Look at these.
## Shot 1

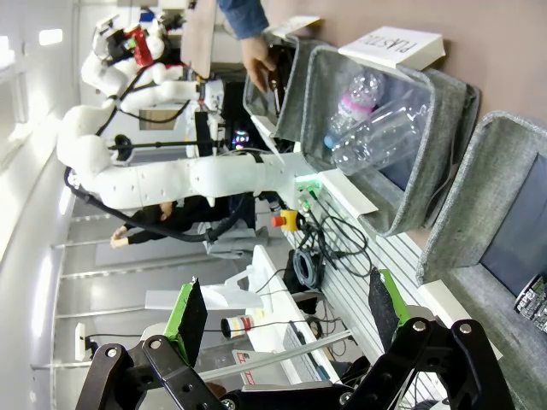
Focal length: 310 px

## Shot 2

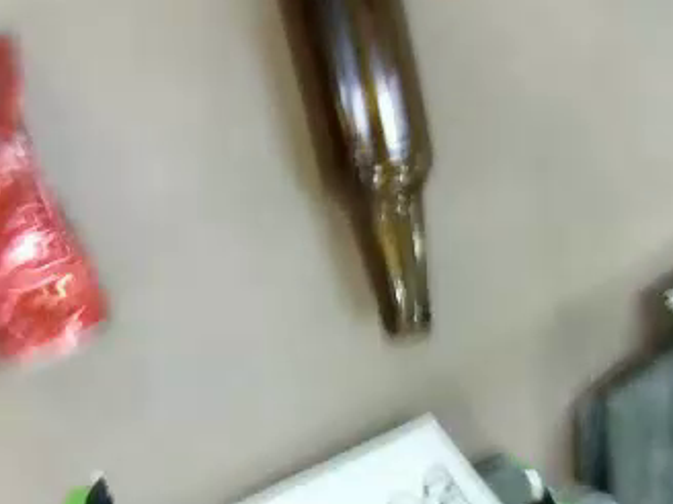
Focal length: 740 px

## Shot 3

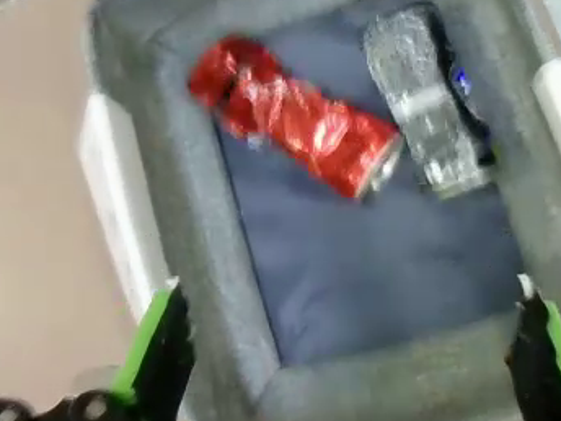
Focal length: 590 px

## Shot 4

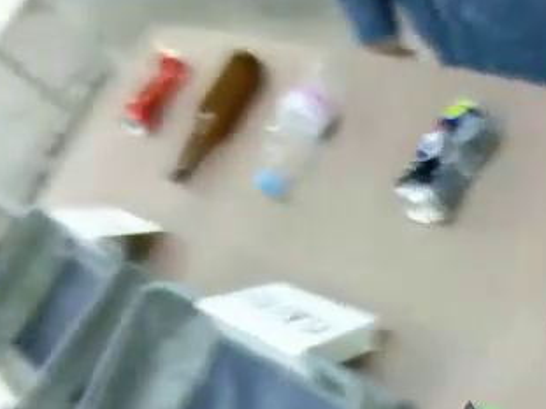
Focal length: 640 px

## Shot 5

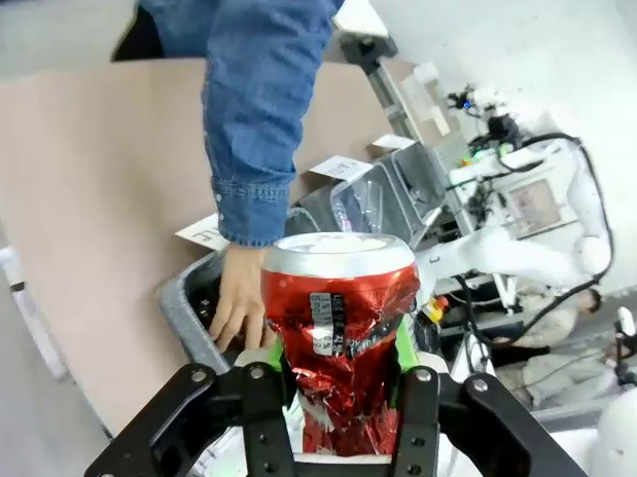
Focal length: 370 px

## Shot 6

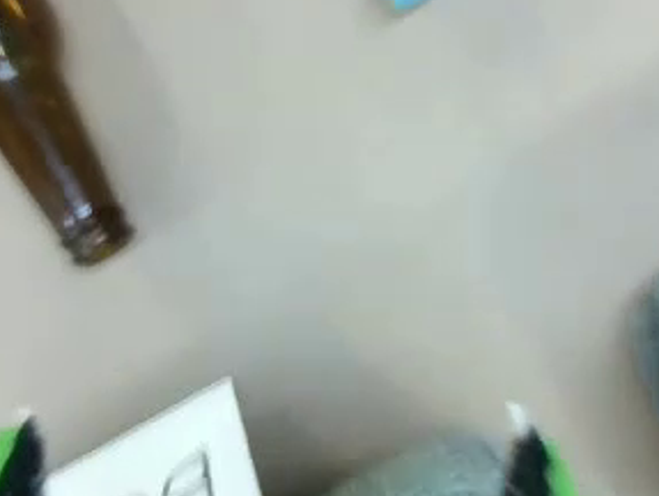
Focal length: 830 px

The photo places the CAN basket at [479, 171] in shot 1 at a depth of 28 cm.
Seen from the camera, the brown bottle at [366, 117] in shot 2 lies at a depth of 32 cm.
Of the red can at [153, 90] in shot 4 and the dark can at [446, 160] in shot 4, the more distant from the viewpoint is the red can.
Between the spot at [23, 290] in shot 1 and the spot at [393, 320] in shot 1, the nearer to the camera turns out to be the spot at [393, 320] in shot 1.
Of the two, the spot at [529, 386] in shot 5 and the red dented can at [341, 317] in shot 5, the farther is the spot at [529, 386] in shot 5.
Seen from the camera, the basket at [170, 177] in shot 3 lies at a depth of 36 cm.
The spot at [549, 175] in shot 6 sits 31 cm from the camera.
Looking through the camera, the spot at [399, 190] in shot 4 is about 59 cm away.
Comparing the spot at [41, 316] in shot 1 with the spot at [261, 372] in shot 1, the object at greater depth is the spot at [41, 316] in shot 1.
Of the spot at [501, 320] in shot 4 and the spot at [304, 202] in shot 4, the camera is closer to the spot at [501, 320] in shot 4.
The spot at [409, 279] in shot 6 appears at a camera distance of 31 cm.
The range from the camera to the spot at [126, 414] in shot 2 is 33 cm.
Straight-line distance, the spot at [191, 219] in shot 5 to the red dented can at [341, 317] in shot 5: 50 cm.
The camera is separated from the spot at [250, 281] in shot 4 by 69 cm.
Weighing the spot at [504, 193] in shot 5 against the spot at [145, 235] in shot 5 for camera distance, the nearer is the spot at [145, 235] in shot 5.
